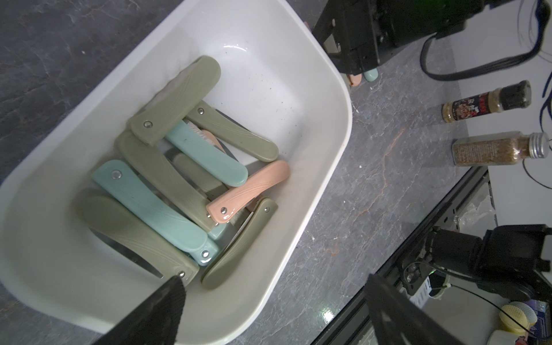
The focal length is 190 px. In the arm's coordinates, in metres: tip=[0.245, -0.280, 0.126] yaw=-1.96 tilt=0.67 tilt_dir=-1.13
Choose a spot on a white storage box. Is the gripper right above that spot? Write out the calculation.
White storage box: at (280, 89)
Spot straight below the gripper: (222, 230)
Error right in the picture ≈ 0.071 m
Error up in the picture ≈ 0.146 m
Picture right, in the arm's axes = (cos(yaw), sin(yaw)) = (cos(-1.96), sin(-1.96)) = (-0.379, -0.925)
Picture up, in the arm's axes = (-sin(yaw), cos(yaw)) = (0.925, -0.379)
Move = error right * picture right + error up * picture up = 0.071 * (-0.379, -0.925) + 0.146 * (0.925, -0.379) = (0.108, -0.121) m
Goal = tip + move = (0.245, -0.280) + (0.108, -0.121) = (0.353, -0.401) m
Distance to move = sqrt(0.108^2 + (-0.121)^2) = 0.162 m
Lined up (within 0.02 m)? 0.162 >= 0.02, so no
